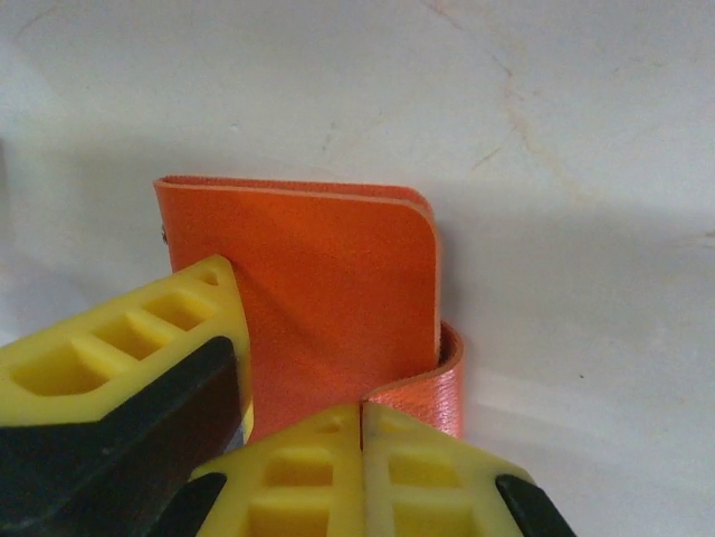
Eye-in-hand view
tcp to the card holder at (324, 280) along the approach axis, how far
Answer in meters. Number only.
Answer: 0.018
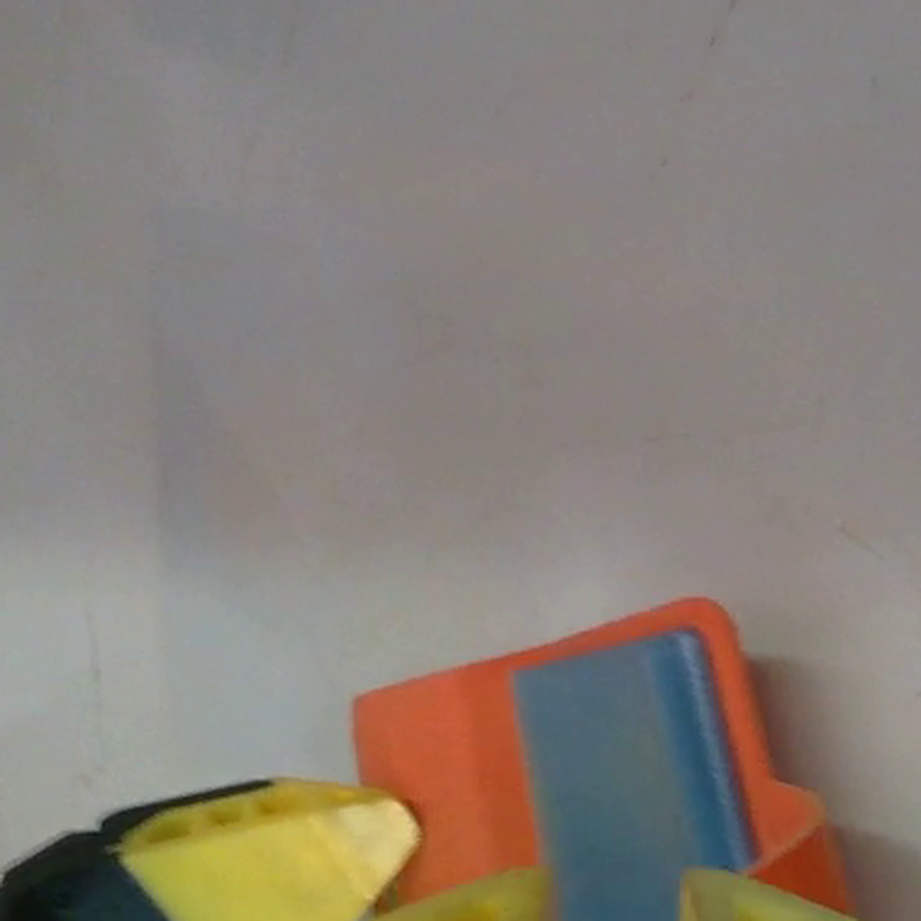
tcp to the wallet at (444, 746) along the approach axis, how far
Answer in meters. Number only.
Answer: 0.110
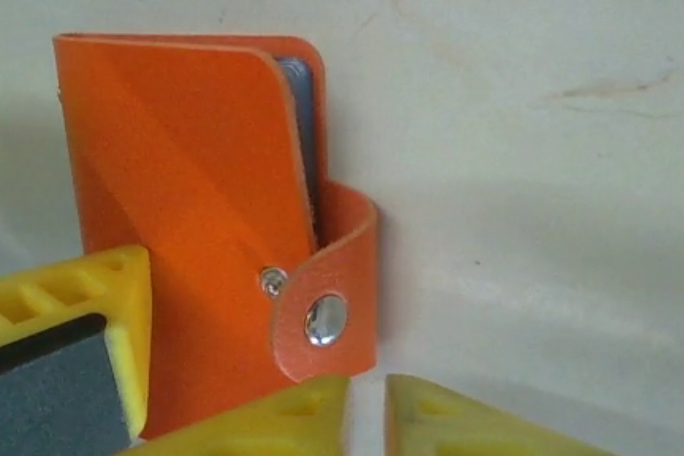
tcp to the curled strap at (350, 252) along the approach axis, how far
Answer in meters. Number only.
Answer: 0.030
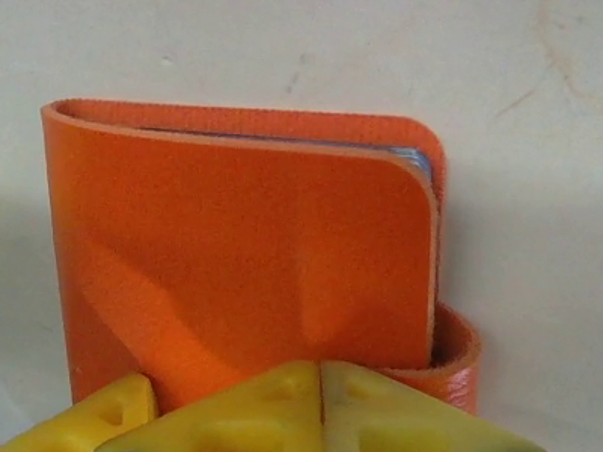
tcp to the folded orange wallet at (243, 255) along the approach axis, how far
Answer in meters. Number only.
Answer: 0.006
